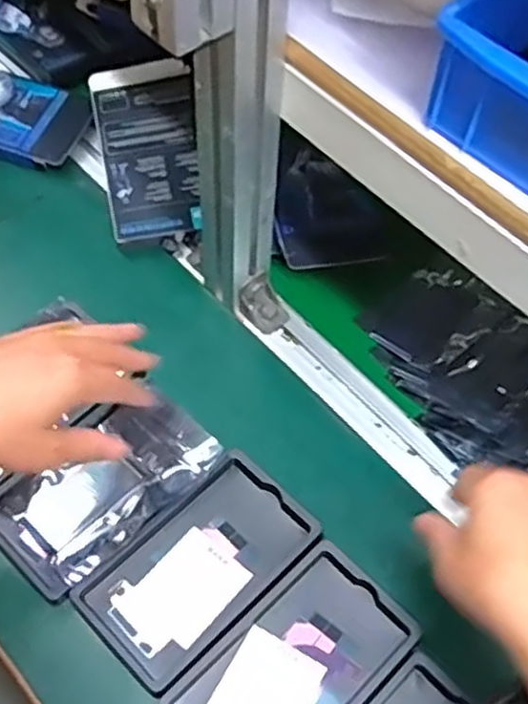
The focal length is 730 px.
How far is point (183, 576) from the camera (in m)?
0.503
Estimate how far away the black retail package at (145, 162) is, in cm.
66.4
